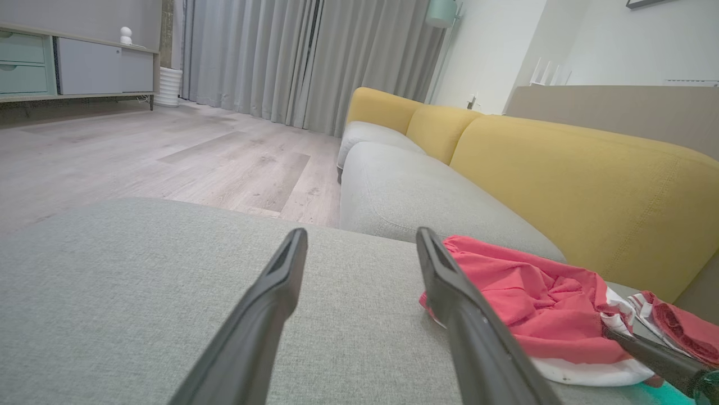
**Give me the range from the camera to the yellow backrest seen at (573, 180). Use a full sentence.**
The yellow backrest seen at (573, 180) appears at a camera distance of 80 cm.

**The surface at (242, 230) closer than the surface at (121, 324)?**
no

**Depth to the surface at (477, 79), please. Use a full sentence.**
The camera's distance to the surface at (477, 79) comes out to 219 cm.

**Compared with the surface at (661, 98), is the surface at (200, 118) farther from the camera?**
yes

**How long would a straight line from the yellow backrest seen at (573, 180) to the surface at (242, 230) be? Use a full sentence.**
From the yellow backrest seen at (573, 180) to the surface at (242, 230) it is 91 cm.

